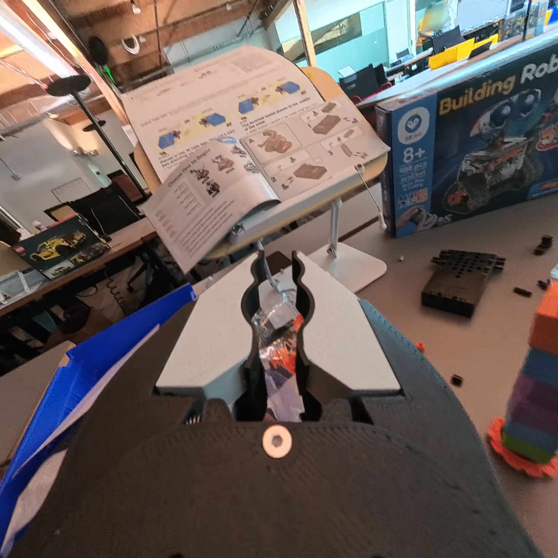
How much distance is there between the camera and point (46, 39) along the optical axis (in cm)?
331.6

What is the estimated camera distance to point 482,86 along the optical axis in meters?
0.308

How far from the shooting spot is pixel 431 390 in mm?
62

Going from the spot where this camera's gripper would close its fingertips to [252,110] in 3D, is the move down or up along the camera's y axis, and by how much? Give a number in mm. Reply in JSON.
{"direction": "up", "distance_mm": 245}

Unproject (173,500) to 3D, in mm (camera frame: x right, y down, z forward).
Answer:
(-19, 39, 41)

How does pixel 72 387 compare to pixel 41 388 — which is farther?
pixel 41 388

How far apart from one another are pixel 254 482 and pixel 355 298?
0.070 m

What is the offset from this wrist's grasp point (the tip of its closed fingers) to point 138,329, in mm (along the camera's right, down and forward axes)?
(-236, 99, 240)

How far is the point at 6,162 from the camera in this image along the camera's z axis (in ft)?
16.052

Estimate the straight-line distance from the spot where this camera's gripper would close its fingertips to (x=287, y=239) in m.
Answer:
0.493

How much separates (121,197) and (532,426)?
302.0 centimetres

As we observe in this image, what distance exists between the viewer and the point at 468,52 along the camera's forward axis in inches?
83.80

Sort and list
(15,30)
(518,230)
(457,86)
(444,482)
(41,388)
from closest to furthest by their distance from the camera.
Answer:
(444,482) < (457,86) < (518,230) < (41,388) < (15,30)

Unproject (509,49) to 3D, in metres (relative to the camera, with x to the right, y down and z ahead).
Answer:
(0.318, -0.316, 0.323)

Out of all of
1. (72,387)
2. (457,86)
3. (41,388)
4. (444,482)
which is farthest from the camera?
(41,388)

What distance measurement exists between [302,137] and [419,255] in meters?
0.274

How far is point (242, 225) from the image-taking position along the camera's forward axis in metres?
0.300

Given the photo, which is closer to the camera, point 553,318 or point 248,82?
point 553,318

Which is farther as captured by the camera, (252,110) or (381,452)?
(252,110)

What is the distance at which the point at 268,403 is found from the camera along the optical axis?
0.273m

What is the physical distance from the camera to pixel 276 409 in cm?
26.4

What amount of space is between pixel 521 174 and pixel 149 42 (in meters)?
7.010

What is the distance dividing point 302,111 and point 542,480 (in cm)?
47.8

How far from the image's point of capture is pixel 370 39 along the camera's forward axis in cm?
491.8

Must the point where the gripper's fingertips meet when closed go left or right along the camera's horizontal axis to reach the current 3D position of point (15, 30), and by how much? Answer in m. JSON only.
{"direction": "left", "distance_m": 2.825}

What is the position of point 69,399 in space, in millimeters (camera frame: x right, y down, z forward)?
(-283, 162, 315)

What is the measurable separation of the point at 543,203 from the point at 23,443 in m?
0.785
